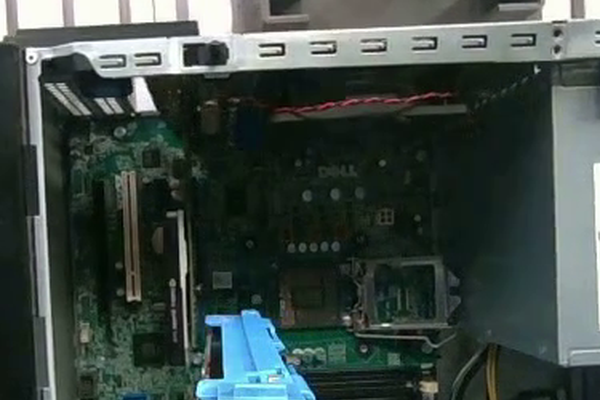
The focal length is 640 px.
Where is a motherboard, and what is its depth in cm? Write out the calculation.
Location: (229, 208)
Endpoints: (76, 293), (447, 277)
Size in the image = √((447 - 76)² + (293 - 277)²) = 371 px
Physical size ≈ 24.5 cm
Depth = focal length × physical size / size in the image = 640 × 24.5 / 371 = 42.3 cm
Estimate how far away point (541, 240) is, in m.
0.303
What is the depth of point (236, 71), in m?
0.274
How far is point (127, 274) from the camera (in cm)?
41.6
